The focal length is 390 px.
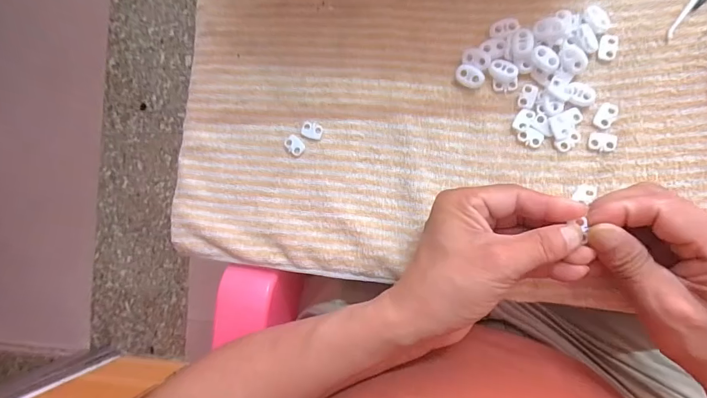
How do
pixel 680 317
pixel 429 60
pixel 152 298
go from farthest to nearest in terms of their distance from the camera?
pixel 152 298 → pixel 429 60 → pixel 680 317

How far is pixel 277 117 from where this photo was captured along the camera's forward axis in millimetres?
331

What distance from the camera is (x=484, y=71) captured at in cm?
30.0

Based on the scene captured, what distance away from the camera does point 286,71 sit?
0.335 metres

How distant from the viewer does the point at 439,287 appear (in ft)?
0.740

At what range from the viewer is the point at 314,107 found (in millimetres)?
327

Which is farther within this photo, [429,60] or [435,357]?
[429,60]

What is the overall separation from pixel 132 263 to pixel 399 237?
32.87 inches

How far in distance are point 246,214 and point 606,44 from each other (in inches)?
12.34

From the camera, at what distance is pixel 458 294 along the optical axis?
0.729 feet

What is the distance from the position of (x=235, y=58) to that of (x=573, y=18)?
0.908ft

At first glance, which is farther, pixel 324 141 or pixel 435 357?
pixel 324 141

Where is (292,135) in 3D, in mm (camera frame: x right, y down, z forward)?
(-51, -54, 327)

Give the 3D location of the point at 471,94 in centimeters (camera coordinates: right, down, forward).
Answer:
(9.3, -8.3, 30.6)

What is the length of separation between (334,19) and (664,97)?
0.856 feet

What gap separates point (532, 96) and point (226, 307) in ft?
1.007

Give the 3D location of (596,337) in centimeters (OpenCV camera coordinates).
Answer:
(21.6, 12.4, 34.4)

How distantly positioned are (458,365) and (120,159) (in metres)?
0.961

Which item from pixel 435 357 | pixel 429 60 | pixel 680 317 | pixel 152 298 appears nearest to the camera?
pixel 680 317

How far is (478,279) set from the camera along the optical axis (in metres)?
0.222

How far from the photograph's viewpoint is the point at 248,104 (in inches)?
13.36

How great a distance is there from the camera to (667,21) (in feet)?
0.935
